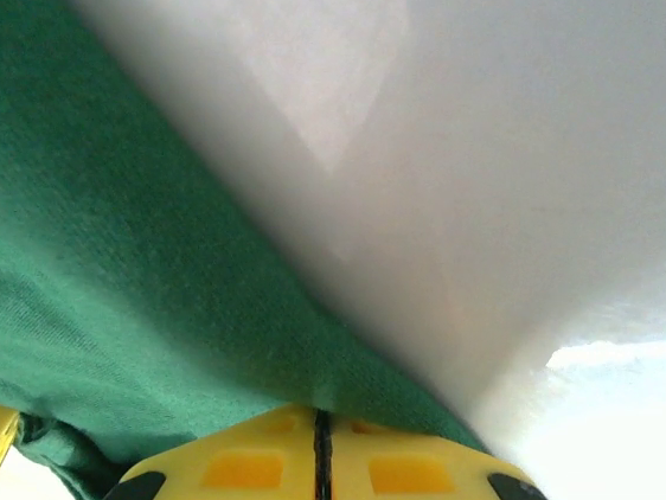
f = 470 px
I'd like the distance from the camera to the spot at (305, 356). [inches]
3.3 inches
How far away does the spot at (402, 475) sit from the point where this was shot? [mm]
72 millimeters
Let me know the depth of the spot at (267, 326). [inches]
3.3 inches
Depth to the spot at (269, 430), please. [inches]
3.0 inches
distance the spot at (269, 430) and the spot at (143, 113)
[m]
0.054 meters
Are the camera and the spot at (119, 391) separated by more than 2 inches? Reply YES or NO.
YES
